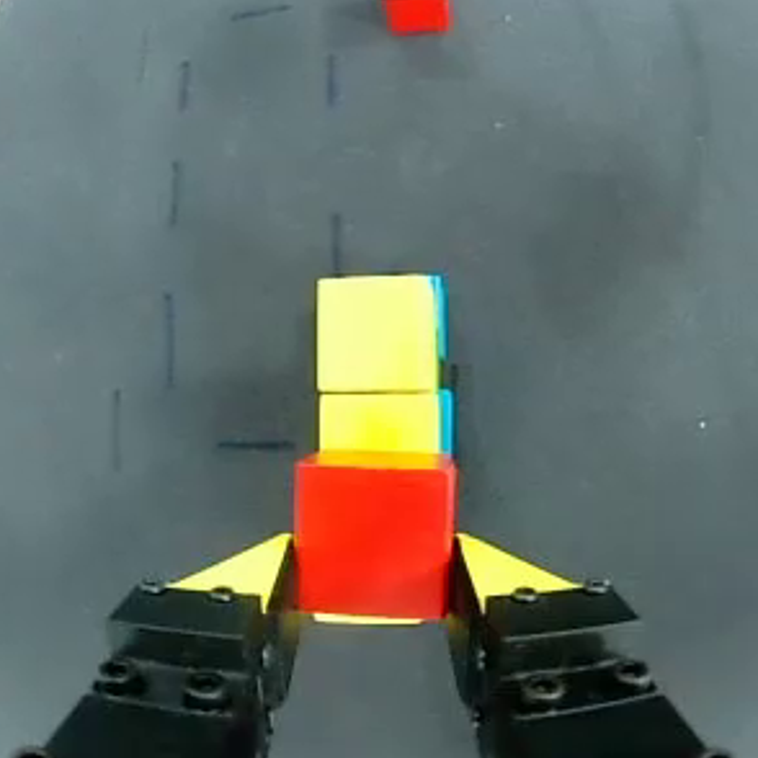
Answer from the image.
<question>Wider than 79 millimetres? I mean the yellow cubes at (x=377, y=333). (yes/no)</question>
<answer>no</answer>
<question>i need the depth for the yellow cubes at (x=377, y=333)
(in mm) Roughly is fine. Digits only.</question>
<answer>142</answer>
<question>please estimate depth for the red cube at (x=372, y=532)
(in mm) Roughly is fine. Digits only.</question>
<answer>108</answer>
